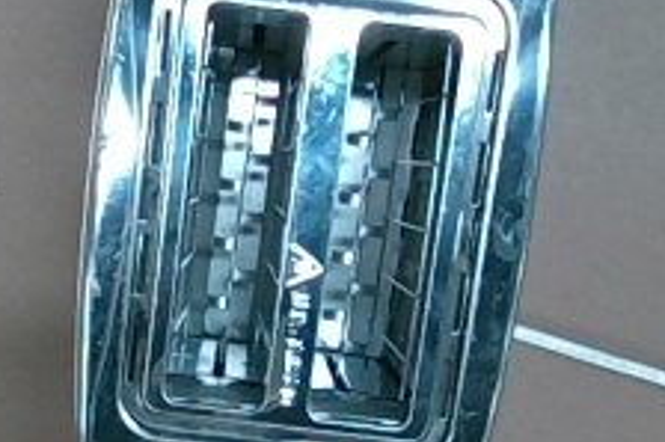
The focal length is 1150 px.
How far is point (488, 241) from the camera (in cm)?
40.2
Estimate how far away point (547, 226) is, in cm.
57.4
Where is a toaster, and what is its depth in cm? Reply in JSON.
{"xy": [319, 197], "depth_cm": 40.0}
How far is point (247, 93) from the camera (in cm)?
49.9
